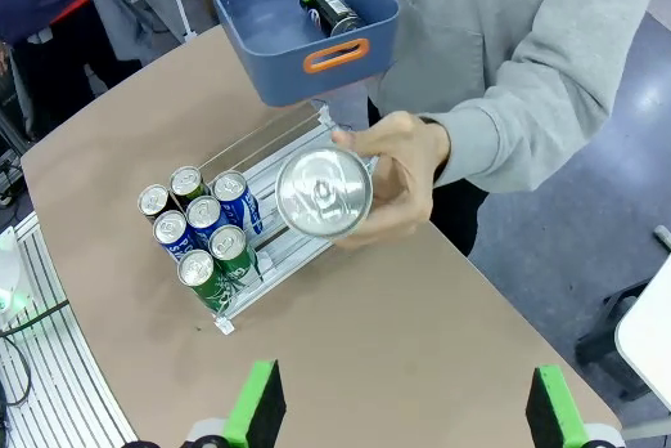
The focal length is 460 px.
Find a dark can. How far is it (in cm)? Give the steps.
Position in the image: (239, 205)
Edges: (225, 212), (253, 196)
Span in pixels = √((253 - 225)² + (212 - 196)²) = 32 px
Actual span ≈ 4.7 cm
Distance = focal length × actual span / span in pixels = 460 × 4.7 / 32 = 67.6 cm
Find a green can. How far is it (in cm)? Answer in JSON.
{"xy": [202, 276], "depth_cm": 57.0}
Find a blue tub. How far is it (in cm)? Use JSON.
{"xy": [291, 63], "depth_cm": 48.9}
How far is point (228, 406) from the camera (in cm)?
63.5
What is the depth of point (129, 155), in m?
0.808
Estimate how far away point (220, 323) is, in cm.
66.9
